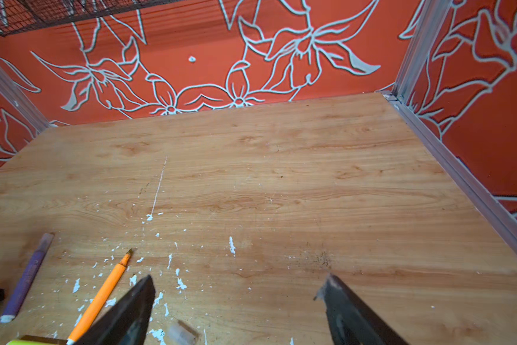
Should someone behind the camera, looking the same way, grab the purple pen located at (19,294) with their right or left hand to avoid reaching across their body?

left

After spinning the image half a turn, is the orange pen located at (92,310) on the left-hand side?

no

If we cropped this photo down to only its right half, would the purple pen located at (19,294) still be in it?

no

